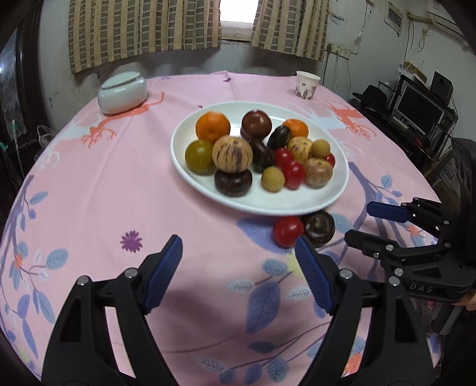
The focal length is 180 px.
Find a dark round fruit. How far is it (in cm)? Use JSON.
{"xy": [319, 229], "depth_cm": 17.3}
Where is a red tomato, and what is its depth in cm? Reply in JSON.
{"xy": [288, 231], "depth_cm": 16.2}
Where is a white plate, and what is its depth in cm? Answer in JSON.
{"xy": [336, 196], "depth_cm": 18.4}
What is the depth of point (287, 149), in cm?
23.4
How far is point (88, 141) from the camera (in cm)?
26.2
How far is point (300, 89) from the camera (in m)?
0.446
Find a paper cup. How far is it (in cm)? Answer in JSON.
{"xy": [307, 85], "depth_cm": 42.5}
